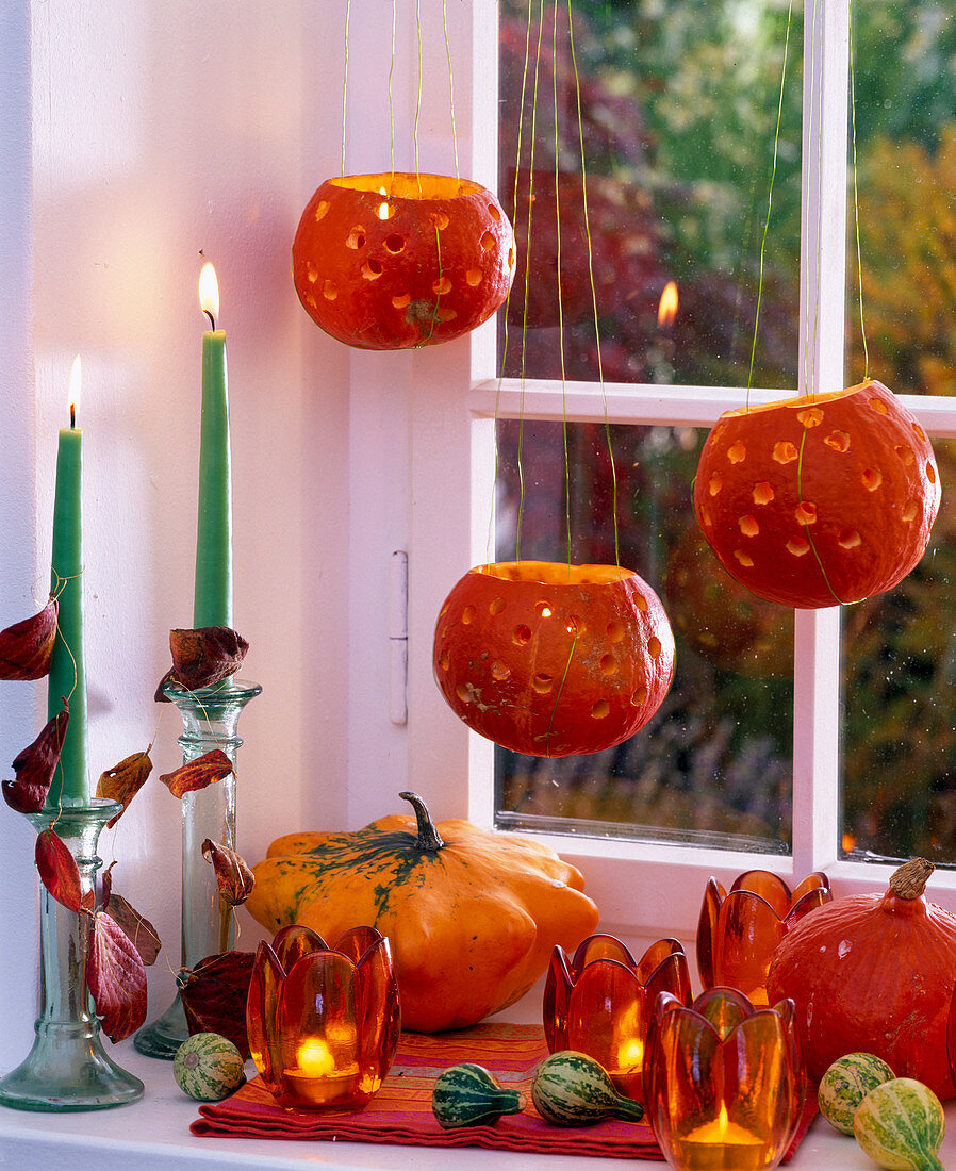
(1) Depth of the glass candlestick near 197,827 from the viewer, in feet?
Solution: 4.3 ft
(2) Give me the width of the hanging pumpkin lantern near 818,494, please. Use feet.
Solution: 0.5 ft
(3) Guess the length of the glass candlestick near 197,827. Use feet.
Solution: 0.8 ft
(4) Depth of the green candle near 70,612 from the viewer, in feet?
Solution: 3.9 ft
